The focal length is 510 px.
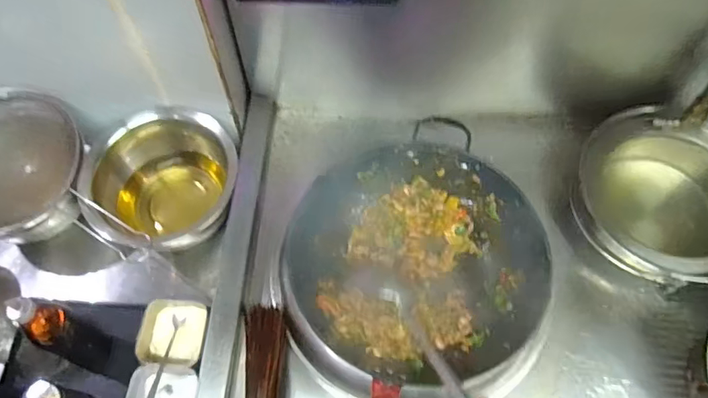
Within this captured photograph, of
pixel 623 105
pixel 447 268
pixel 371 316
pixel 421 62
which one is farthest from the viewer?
pixel 421 62

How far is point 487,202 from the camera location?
2.738 feet

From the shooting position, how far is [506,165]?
0.993 meters

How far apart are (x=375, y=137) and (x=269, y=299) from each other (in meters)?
0.396

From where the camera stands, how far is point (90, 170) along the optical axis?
83.7cm

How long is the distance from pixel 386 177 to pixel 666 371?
0.526m

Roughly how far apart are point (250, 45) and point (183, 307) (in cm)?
51.4

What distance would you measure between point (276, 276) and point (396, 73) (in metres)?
0.571

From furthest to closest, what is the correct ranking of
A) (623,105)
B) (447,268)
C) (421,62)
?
1. (421,62)
2. (623,105)
3. (447,268)

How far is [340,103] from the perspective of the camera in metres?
1.047

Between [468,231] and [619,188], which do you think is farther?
[619,188]

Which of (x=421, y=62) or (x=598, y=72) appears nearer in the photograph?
(x=598, y=72)

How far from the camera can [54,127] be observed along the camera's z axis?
881 millimetres

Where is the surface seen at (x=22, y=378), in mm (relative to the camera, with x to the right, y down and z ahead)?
(-545, 294, 792)

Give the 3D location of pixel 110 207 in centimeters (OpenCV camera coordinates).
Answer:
(-44.3, 1.5, 89.9)

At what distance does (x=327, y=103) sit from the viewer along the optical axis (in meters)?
1.038

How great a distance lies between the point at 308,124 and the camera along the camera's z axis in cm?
101.2

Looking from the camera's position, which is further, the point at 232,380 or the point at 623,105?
the point at 623,105

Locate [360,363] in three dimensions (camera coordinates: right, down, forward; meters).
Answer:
(0.008, 0.235, 0.721)

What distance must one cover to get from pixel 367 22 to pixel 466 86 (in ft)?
0.900

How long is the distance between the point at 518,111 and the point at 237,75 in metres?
0.537

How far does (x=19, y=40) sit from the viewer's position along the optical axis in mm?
833

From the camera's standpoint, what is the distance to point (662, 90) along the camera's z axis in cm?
91.1
